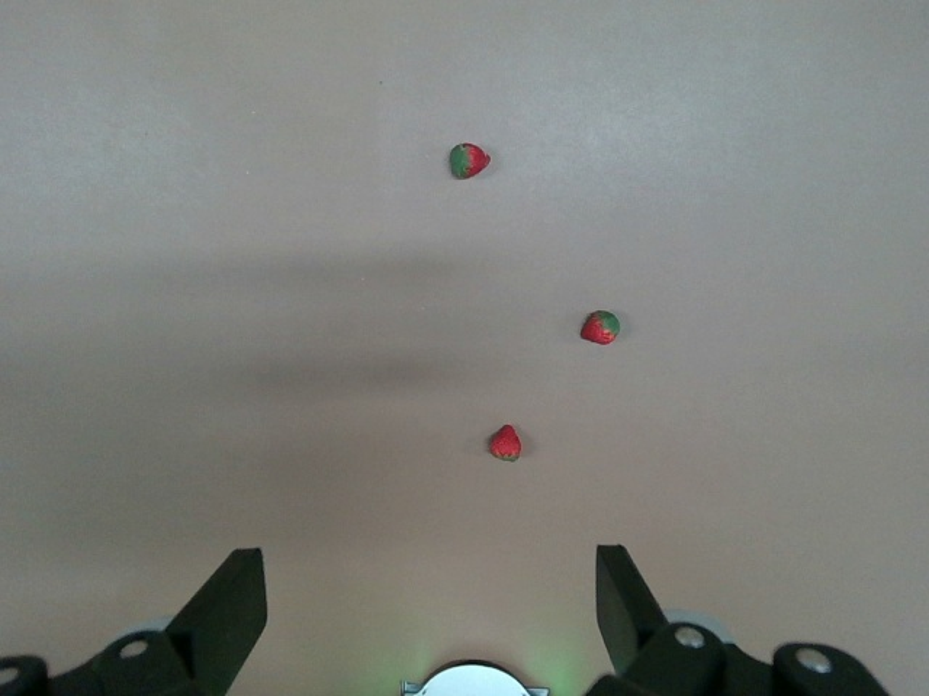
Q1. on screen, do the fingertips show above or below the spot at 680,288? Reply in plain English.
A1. The fingertips appear below the spot at 680,288 in the picture.

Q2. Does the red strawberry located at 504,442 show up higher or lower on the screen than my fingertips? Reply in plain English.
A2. The red strawberry located at 504,442 is higher in the camera image.

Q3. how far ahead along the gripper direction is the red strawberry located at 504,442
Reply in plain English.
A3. Roughly 42.0 cm ahead of the tips.

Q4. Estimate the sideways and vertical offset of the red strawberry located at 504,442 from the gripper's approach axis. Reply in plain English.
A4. It's 5.3 cm to the right and 8.7 cm down in the gripper's frame.

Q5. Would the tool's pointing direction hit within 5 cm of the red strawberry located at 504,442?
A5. no

